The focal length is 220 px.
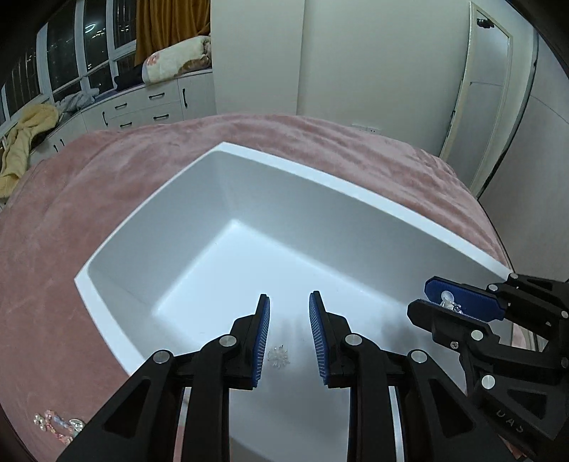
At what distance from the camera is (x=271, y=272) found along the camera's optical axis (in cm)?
22.0

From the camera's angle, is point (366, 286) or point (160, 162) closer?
point (366, 286)

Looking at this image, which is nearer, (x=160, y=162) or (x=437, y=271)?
(x=437, y=271)

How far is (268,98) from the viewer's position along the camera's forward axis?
2.635 ft

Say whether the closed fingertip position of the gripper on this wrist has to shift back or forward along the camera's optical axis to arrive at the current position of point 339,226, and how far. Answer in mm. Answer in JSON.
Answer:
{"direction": "forward", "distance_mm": 39}

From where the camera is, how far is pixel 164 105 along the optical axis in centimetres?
105.8

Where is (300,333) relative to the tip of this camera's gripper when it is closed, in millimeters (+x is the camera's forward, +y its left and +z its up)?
(52, -13, -44)

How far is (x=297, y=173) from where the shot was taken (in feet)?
0.511

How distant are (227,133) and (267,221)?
0.252 m

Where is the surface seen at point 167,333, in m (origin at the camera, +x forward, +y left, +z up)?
(0.172, 0.113, -0.084)

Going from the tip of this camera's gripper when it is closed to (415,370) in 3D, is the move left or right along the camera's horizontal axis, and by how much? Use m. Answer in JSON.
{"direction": "right", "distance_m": 0.044}

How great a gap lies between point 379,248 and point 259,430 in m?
0.178

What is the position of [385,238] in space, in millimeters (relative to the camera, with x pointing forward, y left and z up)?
(150, -73, 5)

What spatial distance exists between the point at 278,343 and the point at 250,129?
0.360 metres

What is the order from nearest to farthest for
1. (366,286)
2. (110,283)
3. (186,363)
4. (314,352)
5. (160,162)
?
1. (186,363)
2. (110,283)
3. (314,352)
4. (366,286)
5. (160,162)

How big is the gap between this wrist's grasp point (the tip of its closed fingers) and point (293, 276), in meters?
0.087

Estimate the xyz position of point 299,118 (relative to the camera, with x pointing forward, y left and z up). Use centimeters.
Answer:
(41.1, -2.7, 27.1)

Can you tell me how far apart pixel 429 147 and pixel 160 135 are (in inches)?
51.87

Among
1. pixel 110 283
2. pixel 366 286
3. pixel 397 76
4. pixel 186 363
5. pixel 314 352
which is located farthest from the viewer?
pixel 397 76

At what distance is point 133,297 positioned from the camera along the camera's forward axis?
0.160m

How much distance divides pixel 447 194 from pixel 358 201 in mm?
238

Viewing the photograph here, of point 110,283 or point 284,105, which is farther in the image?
point 284,105

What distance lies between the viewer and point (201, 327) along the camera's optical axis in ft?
0.605

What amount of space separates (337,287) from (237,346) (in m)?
0.151

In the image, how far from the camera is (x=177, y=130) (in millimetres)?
408

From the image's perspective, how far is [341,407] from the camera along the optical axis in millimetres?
142

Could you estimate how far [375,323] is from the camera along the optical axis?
0.185 meters
